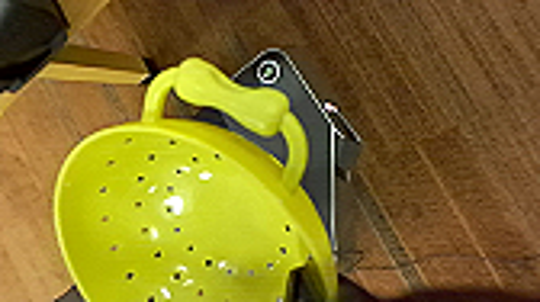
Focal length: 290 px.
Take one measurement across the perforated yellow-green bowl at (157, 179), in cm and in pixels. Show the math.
True size ~ 11.1 cm
Opposite edges: (59, 179), (297, 179)
Size in the image = 297 - 59 = 238 px
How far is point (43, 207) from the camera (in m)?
1.643
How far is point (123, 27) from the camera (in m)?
1.185
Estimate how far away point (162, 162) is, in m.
0.152
